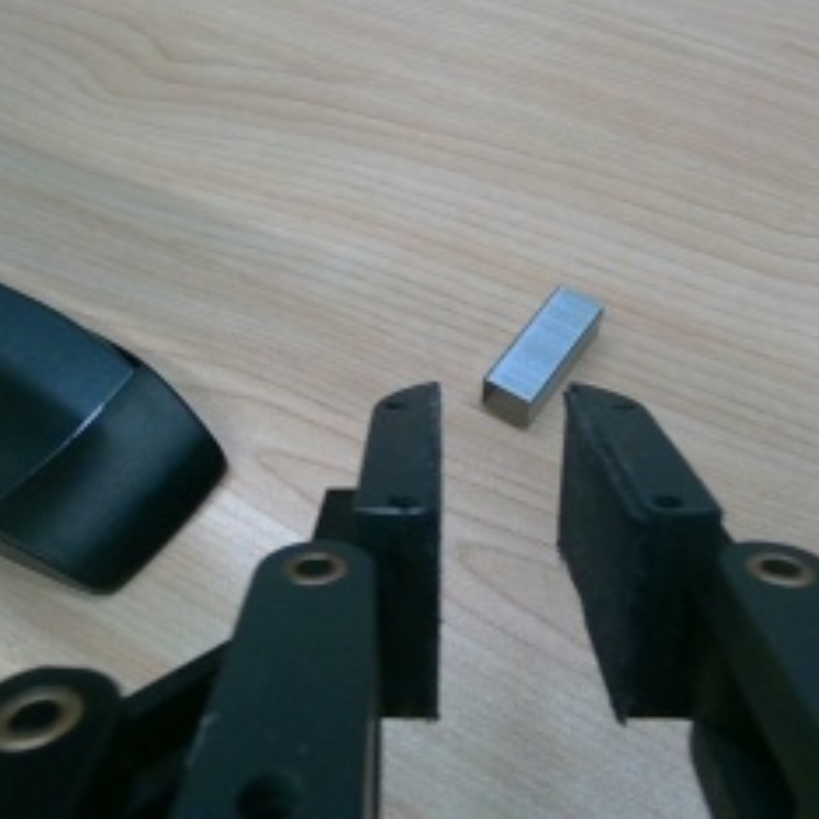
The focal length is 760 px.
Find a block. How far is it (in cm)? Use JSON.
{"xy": [540, 351], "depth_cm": 17.5}
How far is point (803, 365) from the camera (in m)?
0.185
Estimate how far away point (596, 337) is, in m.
0.190
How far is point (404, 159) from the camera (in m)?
0.231
